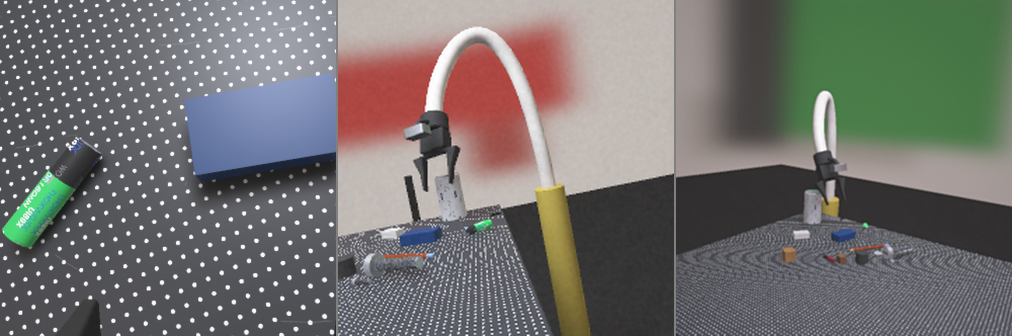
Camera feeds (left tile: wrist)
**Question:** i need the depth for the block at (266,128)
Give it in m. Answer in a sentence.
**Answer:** In camera coordinates, the block at (266,128) has a depth of 0.199 meters.

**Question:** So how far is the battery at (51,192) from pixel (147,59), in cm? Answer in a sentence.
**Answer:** The straight-line distance between the battery at (51,192) and pixel (147,59) is 9.8 centimeters.

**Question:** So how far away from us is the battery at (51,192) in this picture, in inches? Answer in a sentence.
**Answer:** The estimated depth of the battery at (51,192) from the camera is 8.8 inches.

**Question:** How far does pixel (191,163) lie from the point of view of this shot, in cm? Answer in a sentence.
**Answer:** The estimated depth of pixel (191,163) from the camera is 22.8 centimeters.

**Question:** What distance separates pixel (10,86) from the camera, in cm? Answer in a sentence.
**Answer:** Relative to the camera, pixel (10,86) sits at a depth of 26.4 centimeters.

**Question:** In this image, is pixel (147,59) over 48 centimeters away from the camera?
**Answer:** no

